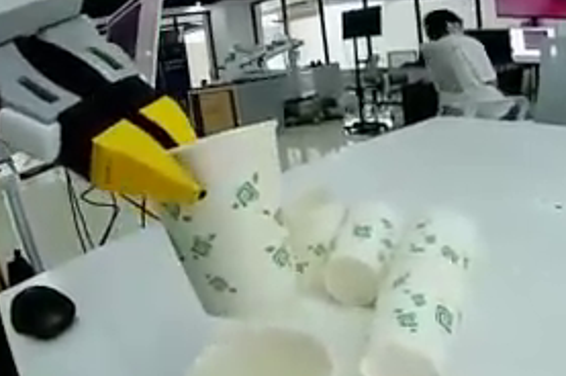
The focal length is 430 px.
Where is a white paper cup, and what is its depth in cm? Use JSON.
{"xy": [419, 305], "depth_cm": 26.5}
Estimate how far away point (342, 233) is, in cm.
38.6
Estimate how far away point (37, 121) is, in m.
0.147
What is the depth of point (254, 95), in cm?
488.0
